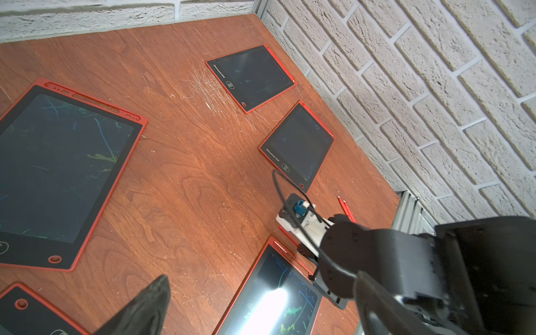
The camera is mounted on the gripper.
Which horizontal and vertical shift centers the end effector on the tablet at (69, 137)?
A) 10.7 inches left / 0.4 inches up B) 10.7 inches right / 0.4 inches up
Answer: A
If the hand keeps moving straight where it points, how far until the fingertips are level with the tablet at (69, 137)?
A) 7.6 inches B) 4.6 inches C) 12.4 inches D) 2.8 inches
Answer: A
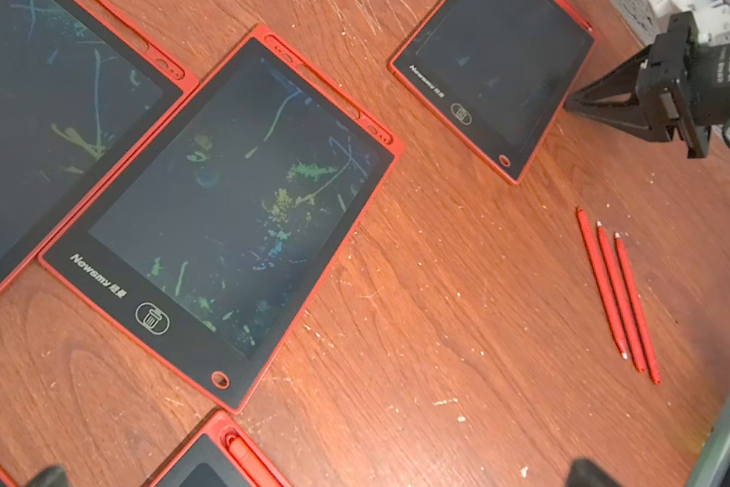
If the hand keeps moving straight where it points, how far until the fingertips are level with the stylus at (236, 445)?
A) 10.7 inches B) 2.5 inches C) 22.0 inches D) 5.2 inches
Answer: D
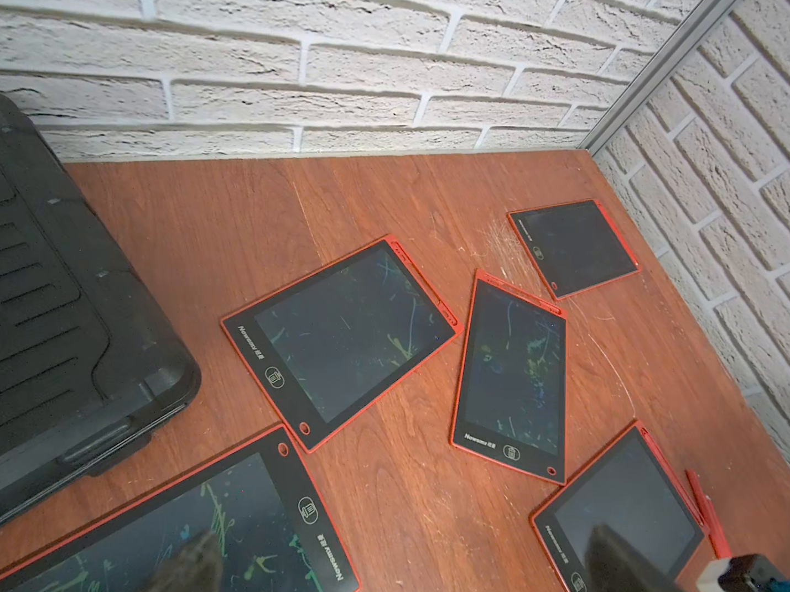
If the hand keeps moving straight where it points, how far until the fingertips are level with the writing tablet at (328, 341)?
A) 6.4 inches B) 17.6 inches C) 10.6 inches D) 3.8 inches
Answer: C
